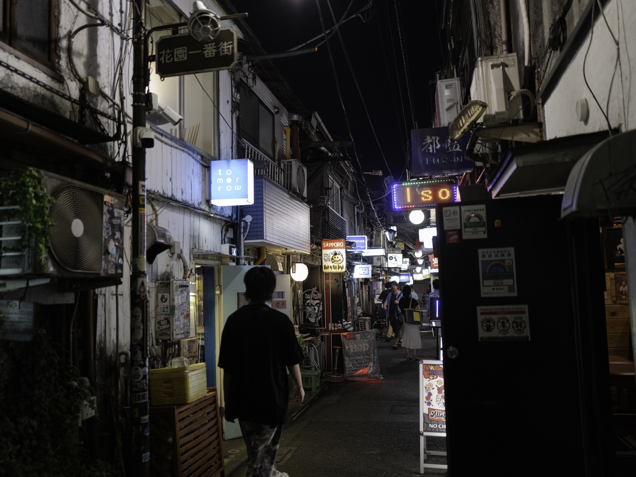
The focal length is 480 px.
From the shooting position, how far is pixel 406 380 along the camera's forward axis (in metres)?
12.7

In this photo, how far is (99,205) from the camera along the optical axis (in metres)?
4.99

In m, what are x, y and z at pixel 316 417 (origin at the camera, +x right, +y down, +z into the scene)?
(-0.04, 3.60, 9.62)

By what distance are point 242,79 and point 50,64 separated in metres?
6.95

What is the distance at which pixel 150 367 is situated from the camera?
7.25 m

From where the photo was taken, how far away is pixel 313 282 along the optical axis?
19.3 m

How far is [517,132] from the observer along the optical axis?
7.13m

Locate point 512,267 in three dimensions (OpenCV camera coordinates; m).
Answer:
(1.82, 0.27, 4.48)

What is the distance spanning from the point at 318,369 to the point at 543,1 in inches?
367

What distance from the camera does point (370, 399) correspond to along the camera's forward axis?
1080cm

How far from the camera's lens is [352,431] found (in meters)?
8.46

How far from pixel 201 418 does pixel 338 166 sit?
18456 mm

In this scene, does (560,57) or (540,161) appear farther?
(560,57)

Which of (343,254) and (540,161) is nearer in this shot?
(540,161)

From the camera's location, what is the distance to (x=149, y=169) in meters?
7.43

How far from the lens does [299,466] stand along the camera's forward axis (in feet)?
22.6

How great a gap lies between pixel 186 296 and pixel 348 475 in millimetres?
3752

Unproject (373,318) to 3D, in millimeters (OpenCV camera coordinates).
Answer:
(3026, 4317, 25945)

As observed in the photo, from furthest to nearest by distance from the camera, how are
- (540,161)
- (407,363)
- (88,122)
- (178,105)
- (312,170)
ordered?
1. (312,170)
2. (407,363)
3. (178,105)
4. (88,122)
5. (540,161)

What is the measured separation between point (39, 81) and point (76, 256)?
1959 mm

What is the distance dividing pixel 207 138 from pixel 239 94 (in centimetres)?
219

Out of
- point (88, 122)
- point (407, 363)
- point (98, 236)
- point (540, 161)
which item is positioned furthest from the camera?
point (407, 363)

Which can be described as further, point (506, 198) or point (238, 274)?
point (238, 274)
